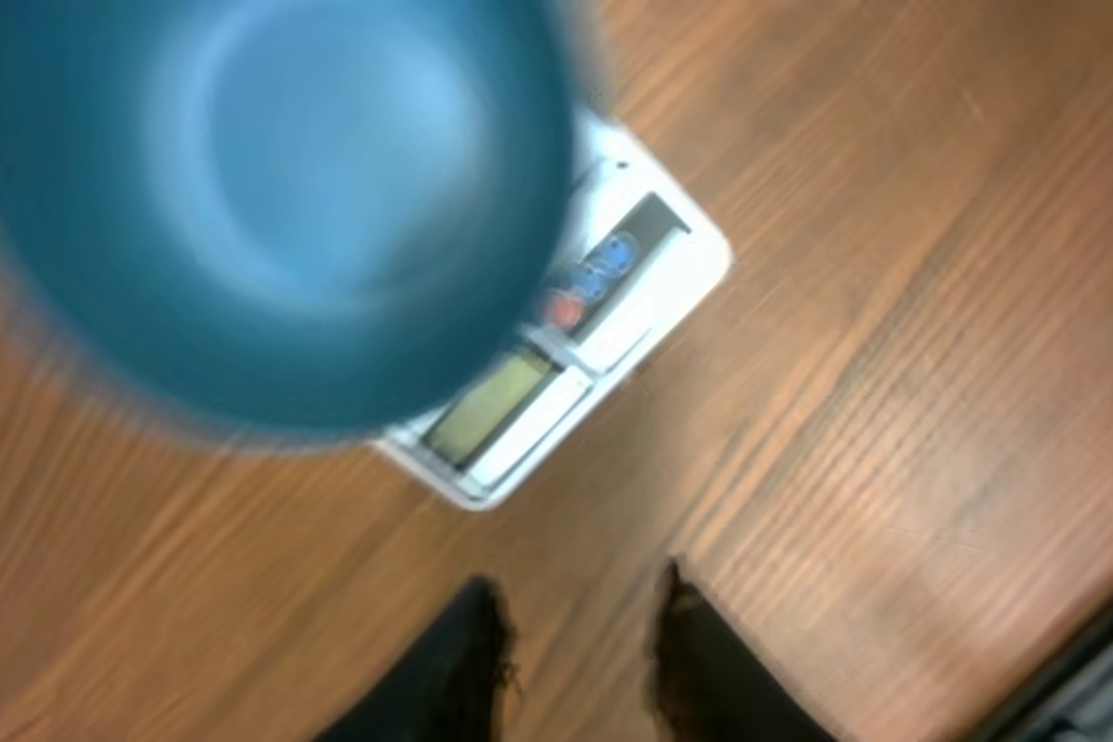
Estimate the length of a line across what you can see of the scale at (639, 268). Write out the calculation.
Physical size ≈ 16.2 cm
Edges: (458, 506), (666, 172)
Apparent size = √((666 − 458)² + (506 − 172)²) = 393 px
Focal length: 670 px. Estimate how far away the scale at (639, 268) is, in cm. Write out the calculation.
Distance from the camera = focal length × physical size ÷ apparent size = 670 × 16.2 ÷ 393 = 27.6 cm
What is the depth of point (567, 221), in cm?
20.4
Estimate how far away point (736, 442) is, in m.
0.304
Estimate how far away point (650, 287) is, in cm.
27.0
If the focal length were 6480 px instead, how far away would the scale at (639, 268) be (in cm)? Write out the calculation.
Distance from the camera = focal length × physical size ÷ apparent size = 6480 × 16.2 ÷ 393 = 267.1 cm
